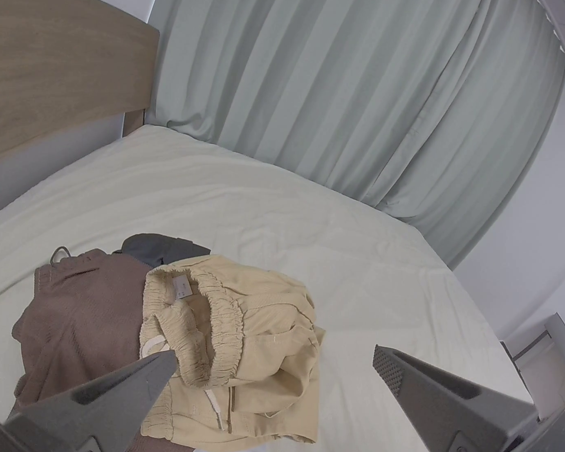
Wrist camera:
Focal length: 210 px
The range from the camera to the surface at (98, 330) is 6.6 inches.
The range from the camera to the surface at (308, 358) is 9.0 inches.
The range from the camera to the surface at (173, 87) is 33.0 inches.
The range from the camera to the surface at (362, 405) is 10.8 inches.
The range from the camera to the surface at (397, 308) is 21.4 inches.
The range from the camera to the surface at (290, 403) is 7.2 inches.
